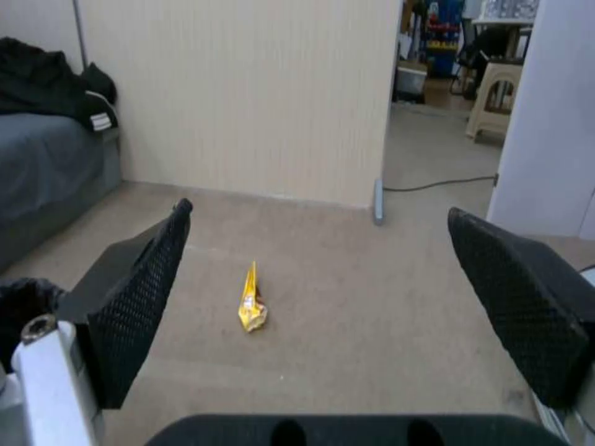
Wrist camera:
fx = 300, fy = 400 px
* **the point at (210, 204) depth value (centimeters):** 127.9
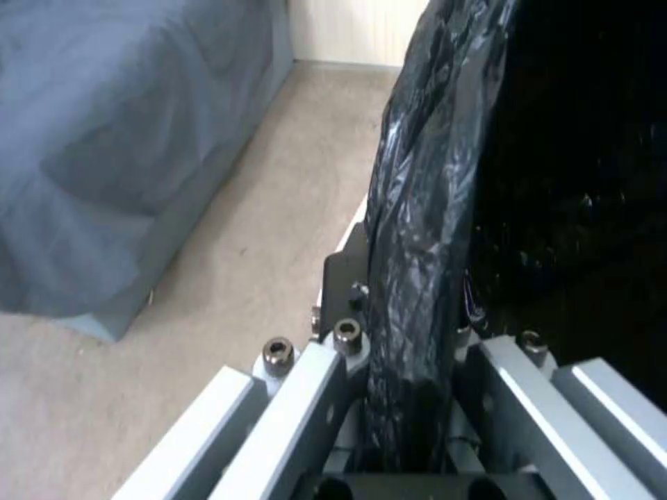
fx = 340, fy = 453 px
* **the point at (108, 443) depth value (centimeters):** 47.4
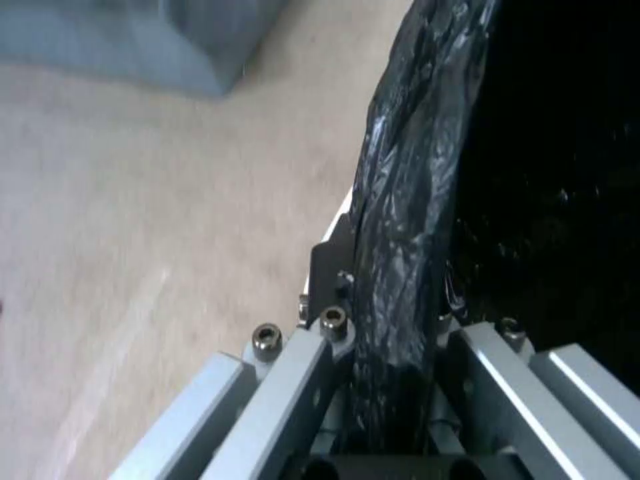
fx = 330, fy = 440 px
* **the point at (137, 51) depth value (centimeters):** 70.7
